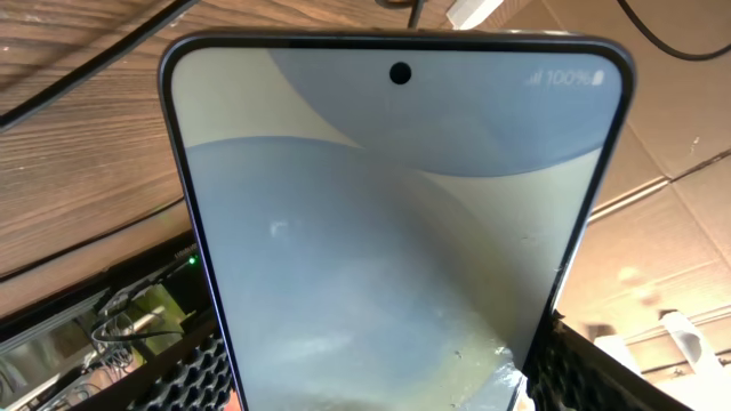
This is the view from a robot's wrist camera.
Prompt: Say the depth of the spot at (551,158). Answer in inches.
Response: 2.6 in, roughly.

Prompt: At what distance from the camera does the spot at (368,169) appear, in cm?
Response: Maybe 6.9 cm.

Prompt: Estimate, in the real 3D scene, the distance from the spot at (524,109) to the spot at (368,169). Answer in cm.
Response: Approximately 2.9 cm.

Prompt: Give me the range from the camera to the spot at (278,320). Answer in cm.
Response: Its depth is about 8.6 cm.

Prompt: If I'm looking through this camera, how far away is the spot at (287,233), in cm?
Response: Roughly 7.5 cm from the viewpoint.

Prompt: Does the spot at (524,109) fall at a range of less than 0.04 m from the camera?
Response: no

